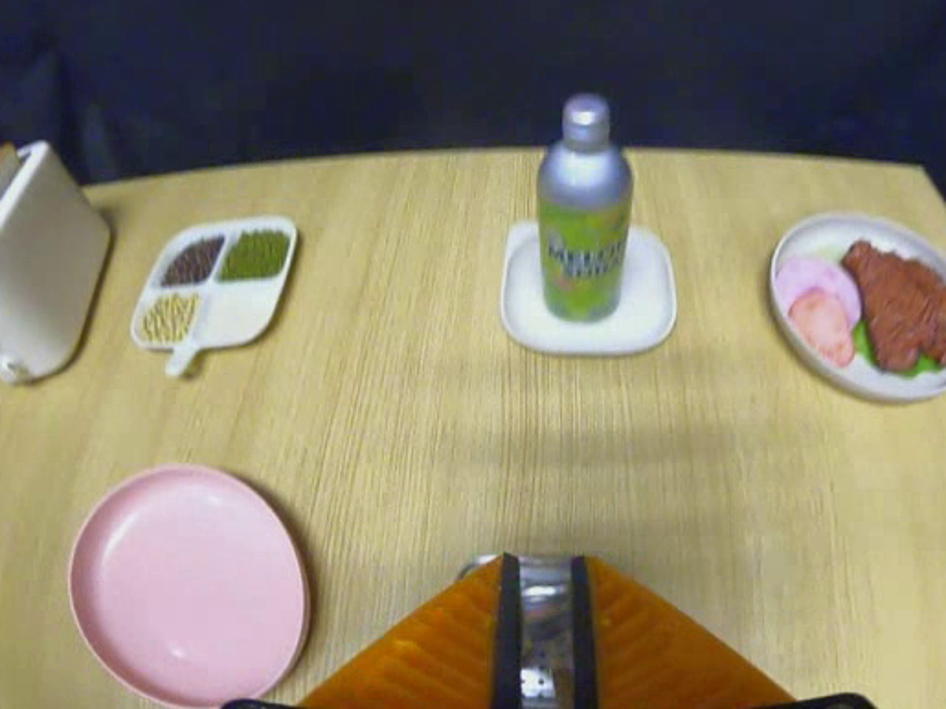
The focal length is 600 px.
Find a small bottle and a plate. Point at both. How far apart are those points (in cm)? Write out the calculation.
Small bottle: at (583, 169), depth ≈ 34.6 cm
Plate: at (191, 597), depth ≈ 32.5 cm
Gap across the image ≈ 42.0 cm
Depth gap = 34.6 − 32.5 = 2.1 cm
Straight-line distance = √(gap across the image² + depth gap²) = √(42.0² + 2.1²) = 42.1 cm
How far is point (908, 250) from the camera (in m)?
0.471
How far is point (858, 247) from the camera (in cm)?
46.2
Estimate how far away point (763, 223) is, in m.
0.535
